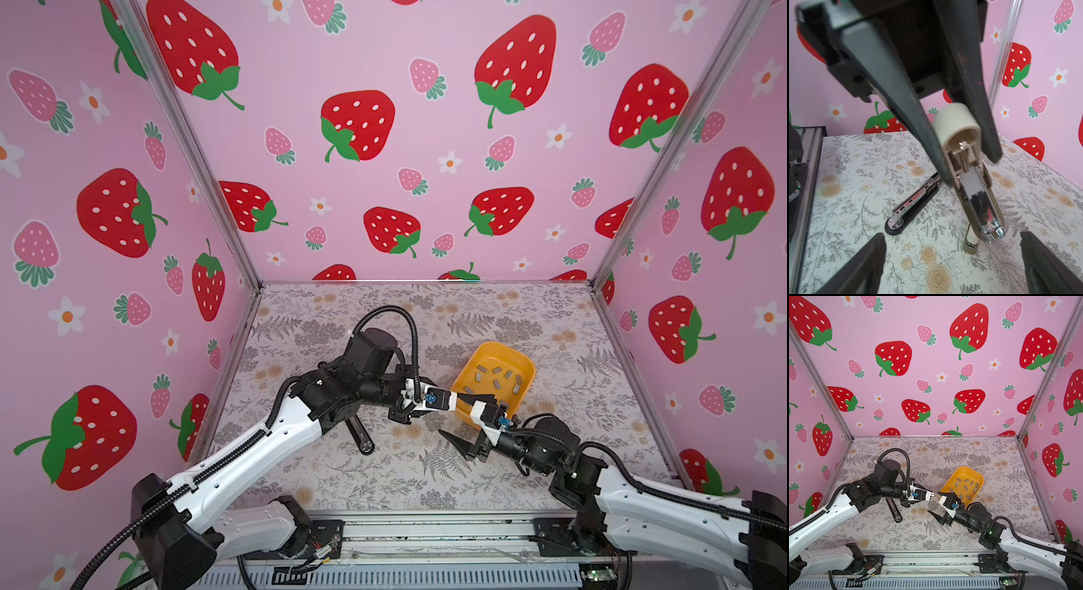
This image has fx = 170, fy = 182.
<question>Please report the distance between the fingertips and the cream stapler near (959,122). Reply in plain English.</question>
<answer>About 0.063m from the cream stapler near (959,122).</answer>
